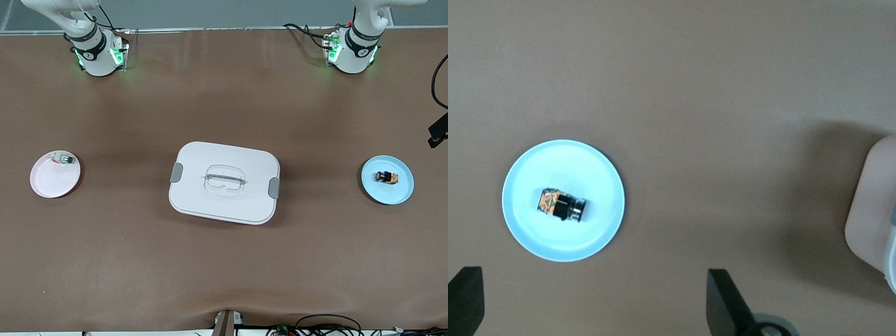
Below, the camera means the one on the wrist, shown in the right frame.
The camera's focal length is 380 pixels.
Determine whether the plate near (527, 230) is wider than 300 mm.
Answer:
no
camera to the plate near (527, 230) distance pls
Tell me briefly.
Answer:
About 593 mm from the camera.
